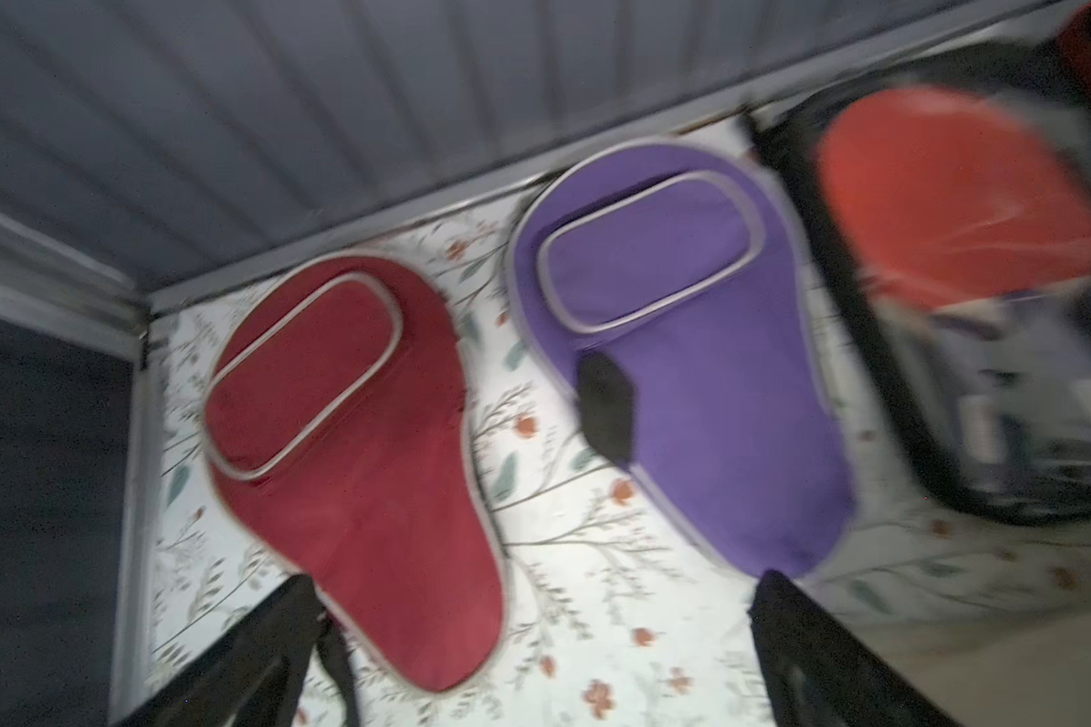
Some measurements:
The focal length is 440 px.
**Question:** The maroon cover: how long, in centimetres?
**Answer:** ~25.1 cm

